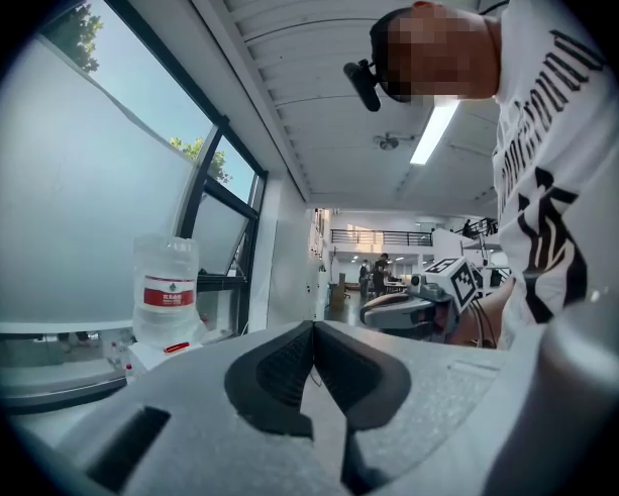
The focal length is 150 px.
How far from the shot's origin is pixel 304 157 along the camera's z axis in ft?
6.882

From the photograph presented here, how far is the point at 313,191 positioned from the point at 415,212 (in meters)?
2.202

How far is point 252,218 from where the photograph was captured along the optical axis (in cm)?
181.3

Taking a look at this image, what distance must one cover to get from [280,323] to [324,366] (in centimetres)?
173.5

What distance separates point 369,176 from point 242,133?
2017mm

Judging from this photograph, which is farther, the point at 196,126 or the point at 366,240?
the point at 366,240

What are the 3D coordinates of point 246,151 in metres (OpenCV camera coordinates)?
(-0.757, -1.171, 1.591)

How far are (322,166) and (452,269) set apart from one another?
8.133 feet

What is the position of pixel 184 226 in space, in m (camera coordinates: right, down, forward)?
(-0.892, -0.151, 0.909)

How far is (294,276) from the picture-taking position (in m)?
1.677

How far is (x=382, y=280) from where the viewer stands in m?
4.071

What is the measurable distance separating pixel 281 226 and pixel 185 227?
1.061m

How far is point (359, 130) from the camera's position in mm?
1519

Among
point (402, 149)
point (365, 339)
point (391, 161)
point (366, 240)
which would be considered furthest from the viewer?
point (366, 240)

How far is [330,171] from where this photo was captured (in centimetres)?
238.3

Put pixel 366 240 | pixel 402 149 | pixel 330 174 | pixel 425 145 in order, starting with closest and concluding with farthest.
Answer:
pixel 425 145 → pixel 402 149 → pixel 330 174 → pixel 366 240

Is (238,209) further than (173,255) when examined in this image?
Yes

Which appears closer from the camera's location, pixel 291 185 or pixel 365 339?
pixel 365 339

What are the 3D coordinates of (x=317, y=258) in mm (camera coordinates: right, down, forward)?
(118, 148, 2217)

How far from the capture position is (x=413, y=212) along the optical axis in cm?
279.9

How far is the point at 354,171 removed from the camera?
229.5 cm

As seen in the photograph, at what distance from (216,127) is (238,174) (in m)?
0.621

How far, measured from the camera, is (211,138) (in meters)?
1.026
